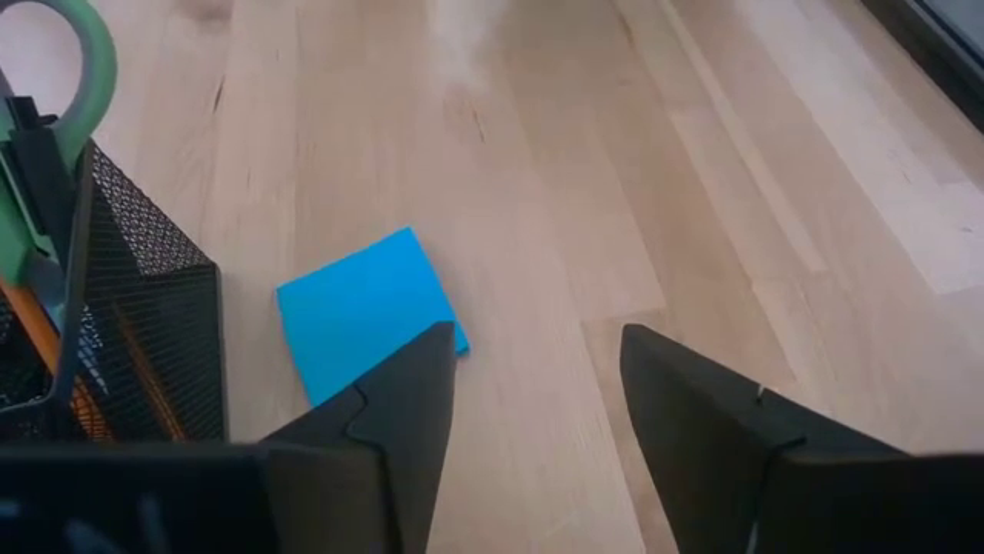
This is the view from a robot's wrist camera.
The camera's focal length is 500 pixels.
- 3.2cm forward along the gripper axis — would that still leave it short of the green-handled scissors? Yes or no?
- yes
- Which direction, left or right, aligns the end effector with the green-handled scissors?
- left
